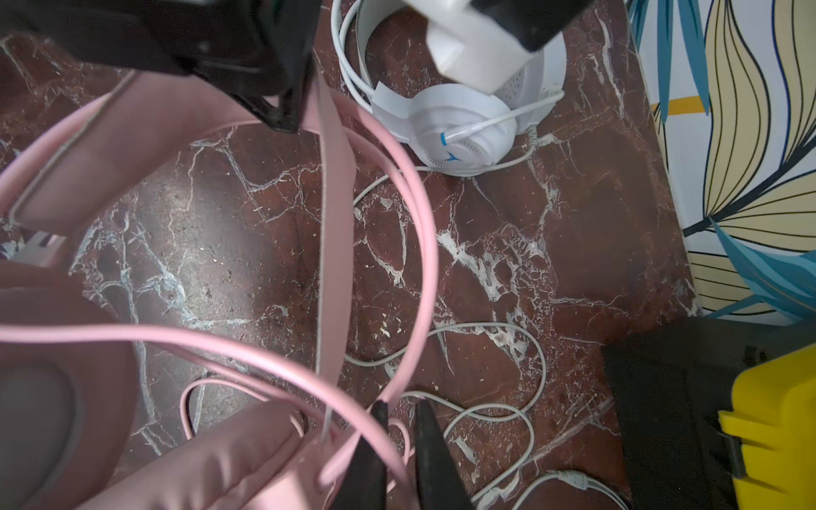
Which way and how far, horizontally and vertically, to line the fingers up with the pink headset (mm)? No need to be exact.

left 130, then up 60

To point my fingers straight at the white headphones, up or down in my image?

up

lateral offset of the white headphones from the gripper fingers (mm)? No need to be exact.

right 50

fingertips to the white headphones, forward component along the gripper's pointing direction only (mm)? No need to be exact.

179

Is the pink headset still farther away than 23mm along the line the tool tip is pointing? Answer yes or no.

yes

